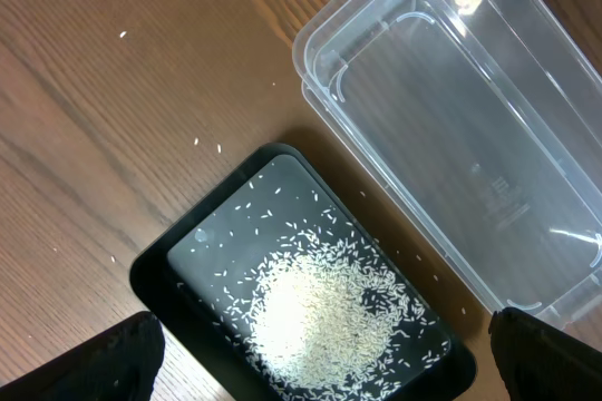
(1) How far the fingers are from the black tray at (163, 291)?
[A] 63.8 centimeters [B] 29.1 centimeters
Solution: B
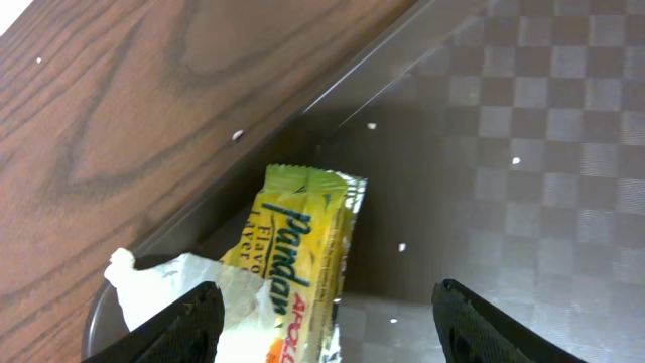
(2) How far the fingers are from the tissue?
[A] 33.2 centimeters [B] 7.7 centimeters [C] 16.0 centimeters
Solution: B
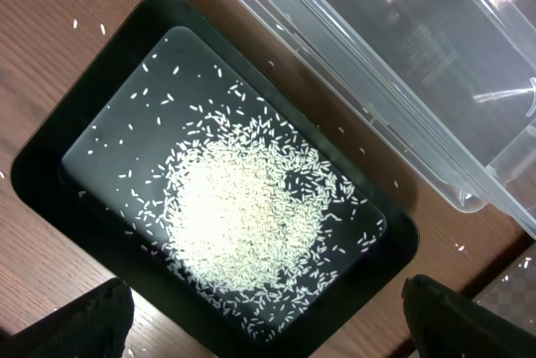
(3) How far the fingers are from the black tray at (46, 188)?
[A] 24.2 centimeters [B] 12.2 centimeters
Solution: A
